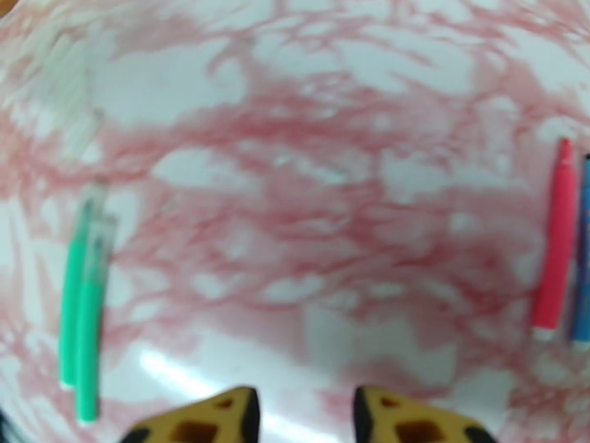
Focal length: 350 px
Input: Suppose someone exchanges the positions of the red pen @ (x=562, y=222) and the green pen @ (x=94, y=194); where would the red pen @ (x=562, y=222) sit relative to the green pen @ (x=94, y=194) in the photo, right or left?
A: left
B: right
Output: A
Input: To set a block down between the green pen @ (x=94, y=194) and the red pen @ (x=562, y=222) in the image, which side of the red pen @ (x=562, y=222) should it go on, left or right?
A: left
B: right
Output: A
